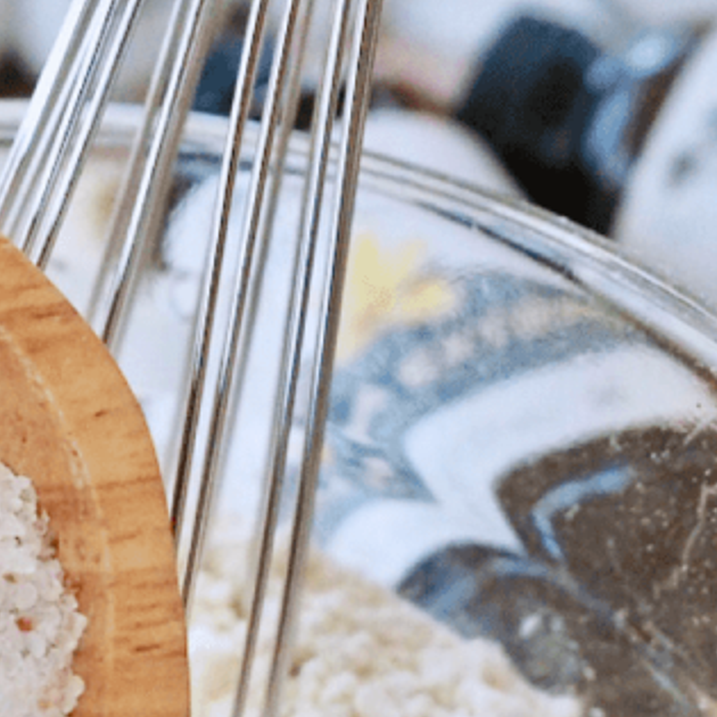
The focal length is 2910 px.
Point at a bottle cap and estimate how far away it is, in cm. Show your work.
Position in the image: (540, 112)
Edge pixels: (513, 17), (592, 231)
Apparent size = sqrt((592 - 513)^2 + (231 - 17)^2) = 228 px
True size ≈ 3.6 cm
Distance from the camera = focal length * true size / apparent size = 2910 * 3.6 / 228 = 45.9 cm
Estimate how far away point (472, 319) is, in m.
0.375
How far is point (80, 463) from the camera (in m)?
0.305
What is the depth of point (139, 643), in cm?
30.9
